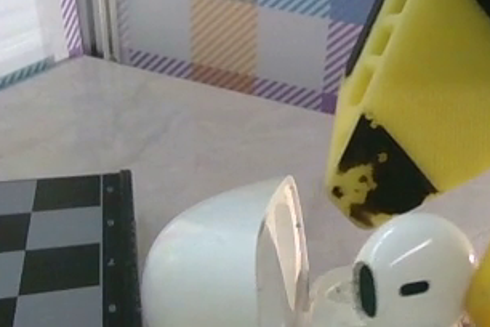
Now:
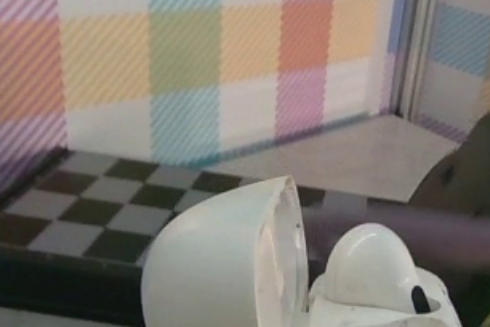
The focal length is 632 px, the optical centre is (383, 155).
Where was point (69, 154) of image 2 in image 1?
out of view
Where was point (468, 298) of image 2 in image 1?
moved
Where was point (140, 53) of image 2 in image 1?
out of view
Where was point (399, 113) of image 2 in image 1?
[97, 52]
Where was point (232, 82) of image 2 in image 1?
out of view
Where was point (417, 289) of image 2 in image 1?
moved
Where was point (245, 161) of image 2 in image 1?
out of view
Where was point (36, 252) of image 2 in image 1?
out of view
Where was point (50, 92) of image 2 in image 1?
out of view
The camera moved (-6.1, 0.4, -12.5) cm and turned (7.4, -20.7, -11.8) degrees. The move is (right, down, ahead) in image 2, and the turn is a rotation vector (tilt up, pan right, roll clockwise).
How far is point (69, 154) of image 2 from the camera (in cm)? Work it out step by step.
In image 1: out of view, so can't triangulate
Estimated depth ≈ 58.7 cm
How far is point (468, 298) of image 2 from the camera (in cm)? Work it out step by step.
In image 1: it moved, so can't triangulate
Estimated depth ≈ 14.2 cm
